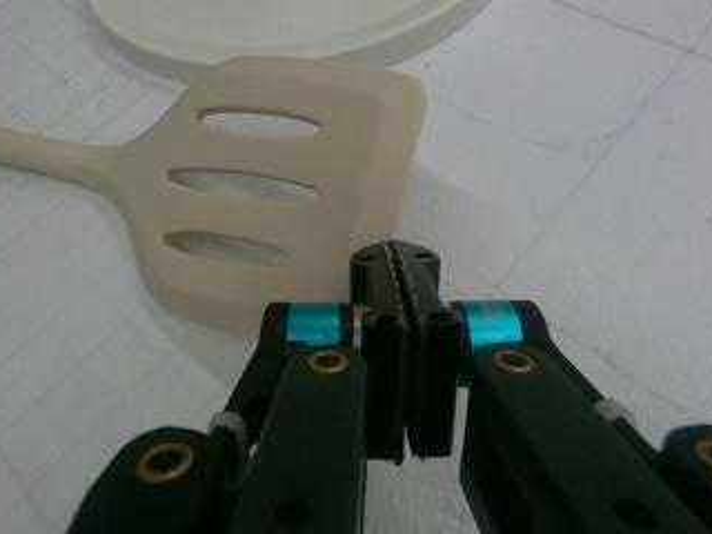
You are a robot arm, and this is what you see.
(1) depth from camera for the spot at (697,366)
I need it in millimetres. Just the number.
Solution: 128
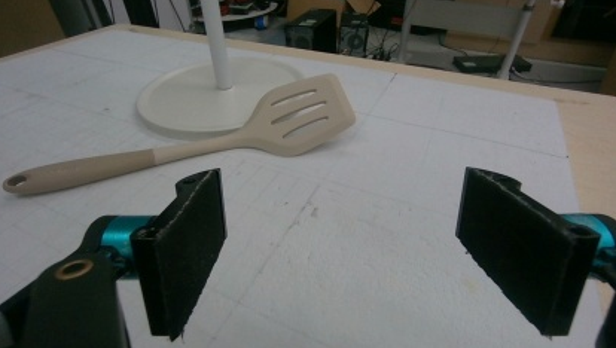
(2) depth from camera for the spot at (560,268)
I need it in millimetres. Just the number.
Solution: 64
